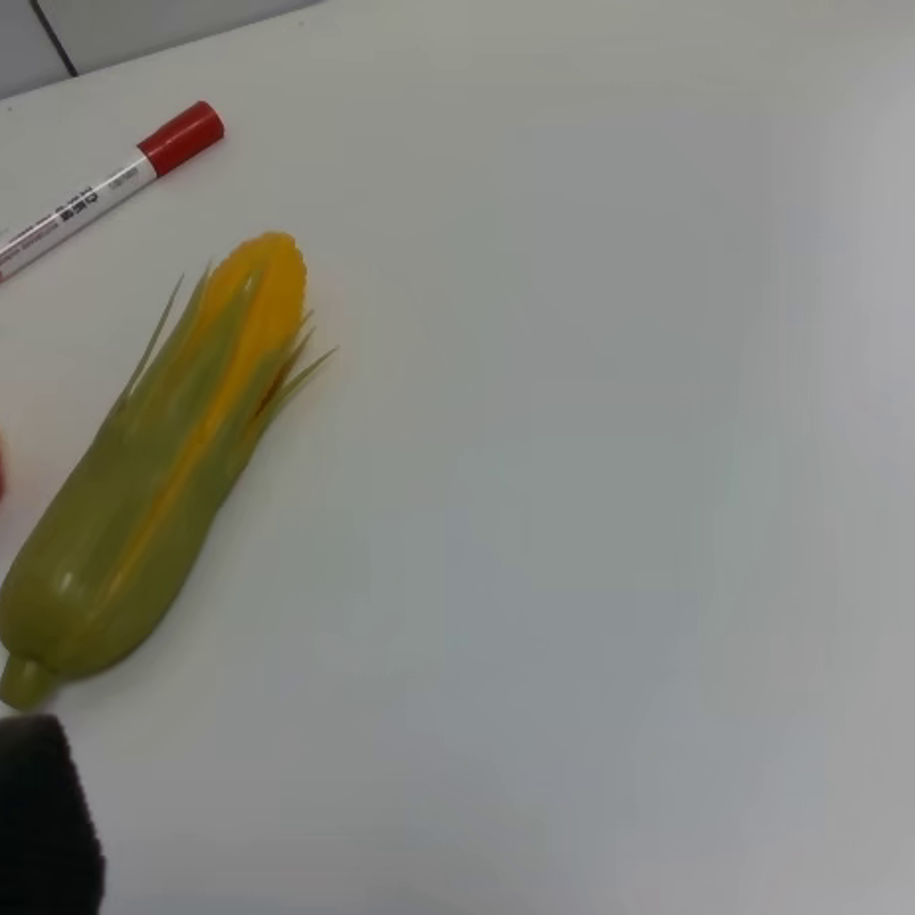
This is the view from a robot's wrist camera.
How wide must the gripper open to fit around the corn cob?
5.0 centimetres
How much does the corn cob measure along its longest side?
20.3 centimetres
